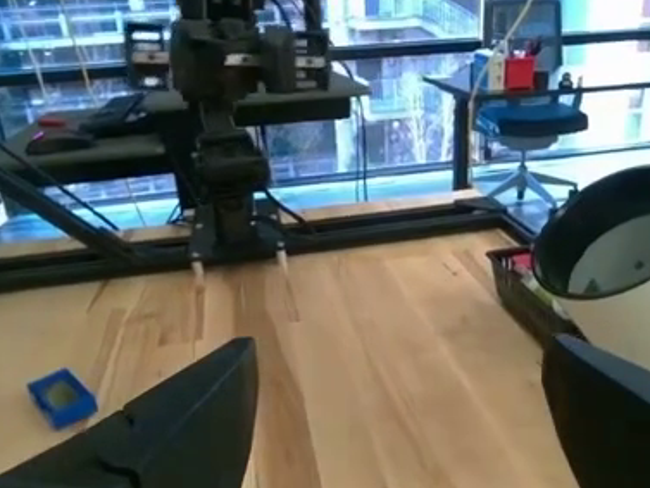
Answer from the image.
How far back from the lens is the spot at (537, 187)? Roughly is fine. 337 cm
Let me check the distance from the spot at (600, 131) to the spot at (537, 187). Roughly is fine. 88 cm
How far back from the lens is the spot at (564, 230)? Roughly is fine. 38 cm
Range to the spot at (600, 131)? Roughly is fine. 380 cm
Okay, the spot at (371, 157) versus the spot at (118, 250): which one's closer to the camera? The spot at (118, 250)
